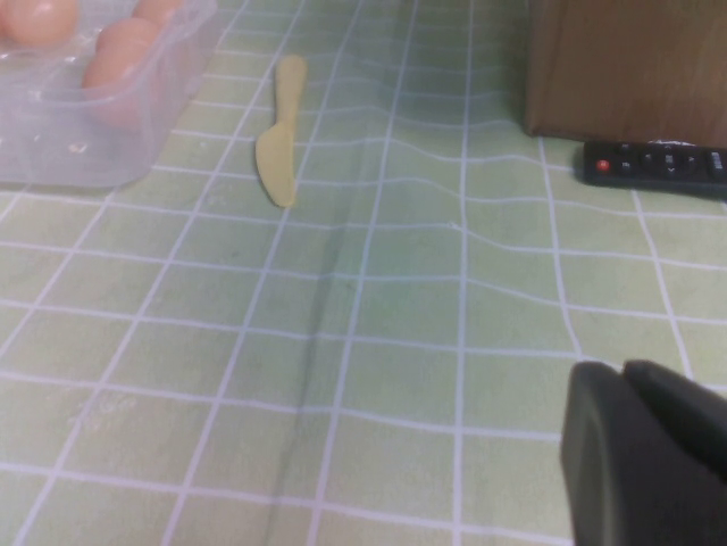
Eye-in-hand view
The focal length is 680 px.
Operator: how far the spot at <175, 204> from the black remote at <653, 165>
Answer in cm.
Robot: about 26.6 cm
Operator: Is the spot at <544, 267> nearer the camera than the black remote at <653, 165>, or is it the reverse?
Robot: the spot at <544, 267>
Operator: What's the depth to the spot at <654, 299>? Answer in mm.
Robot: about 316 mm
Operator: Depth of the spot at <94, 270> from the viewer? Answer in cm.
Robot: about 33.8 cm
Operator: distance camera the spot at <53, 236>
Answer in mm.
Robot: about 357 mm
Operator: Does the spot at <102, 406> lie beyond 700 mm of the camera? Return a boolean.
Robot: false
